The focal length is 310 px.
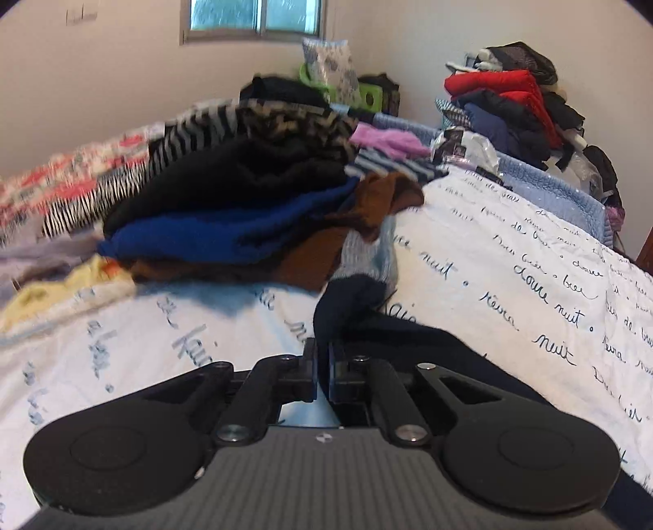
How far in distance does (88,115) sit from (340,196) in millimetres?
1573

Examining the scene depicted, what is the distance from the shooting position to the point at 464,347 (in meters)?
0.20

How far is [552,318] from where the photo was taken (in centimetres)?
22.7

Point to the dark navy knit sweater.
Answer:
[347,301]

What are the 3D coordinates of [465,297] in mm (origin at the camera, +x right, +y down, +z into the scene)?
(121, 21, 237)

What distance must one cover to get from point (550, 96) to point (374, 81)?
4.440ft

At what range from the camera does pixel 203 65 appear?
4.459 ft

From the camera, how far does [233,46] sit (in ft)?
4.64

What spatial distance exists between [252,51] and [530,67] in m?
1.65

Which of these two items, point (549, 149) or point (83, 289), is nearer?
point (83, 289)

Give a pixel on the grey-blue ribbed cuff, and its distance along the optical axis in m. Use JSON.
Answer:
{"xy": [363, 257], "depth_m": 0.251}

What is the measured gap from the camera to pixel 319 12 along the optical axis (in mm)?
1660

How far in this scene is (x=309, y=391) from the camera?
0.10m

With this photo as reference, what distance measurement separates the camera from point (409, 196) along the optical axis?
0.34 m

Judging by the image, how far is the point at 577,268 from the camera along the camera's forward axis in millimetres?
300

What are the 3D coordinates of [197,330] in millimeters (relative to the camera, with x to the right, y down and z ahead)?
(-88, 41, 201)

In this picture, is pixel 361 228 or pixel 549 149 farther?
pixel 549 149

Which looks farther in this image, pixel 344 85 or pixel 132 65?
pixel 344 85

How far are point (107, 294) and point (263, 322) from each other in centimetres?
15.7
